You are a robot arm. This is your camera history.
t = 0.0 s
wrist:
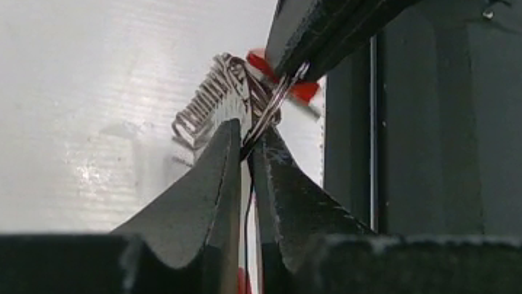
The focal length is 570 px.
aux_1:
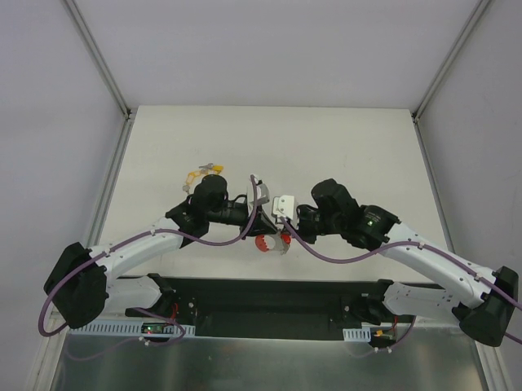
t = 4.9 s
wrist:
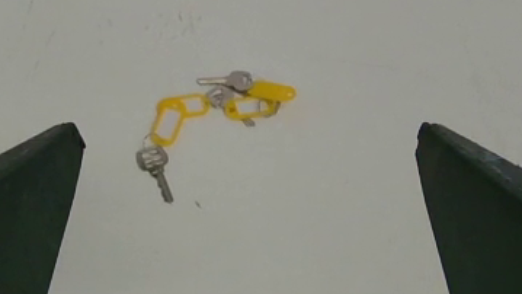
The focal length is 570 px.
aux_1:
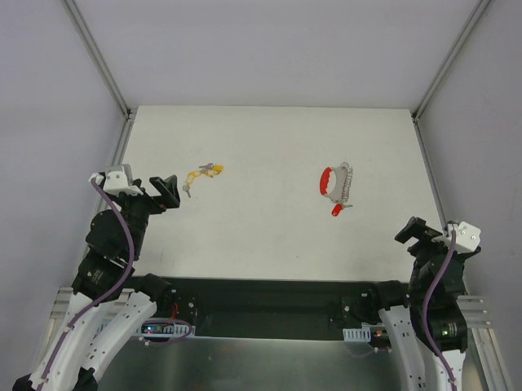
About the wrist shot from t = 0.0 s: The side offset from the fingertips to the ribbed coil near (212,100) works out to 0.01 m to the left.
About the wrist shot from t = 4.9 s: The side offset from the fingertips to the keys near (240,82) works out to 0.01 m to the left.
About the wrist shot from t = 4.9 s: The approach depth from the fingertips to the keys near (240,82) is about 0.25 m.
